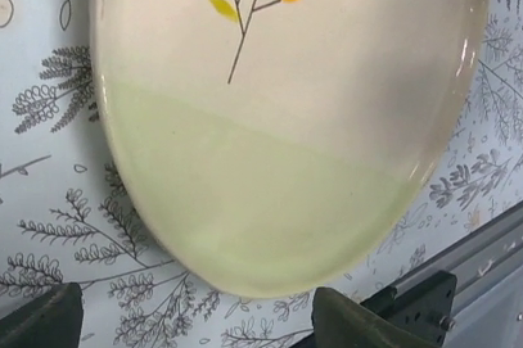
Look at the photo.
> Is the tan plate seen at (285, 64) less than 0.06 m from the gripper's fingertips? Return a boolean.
False
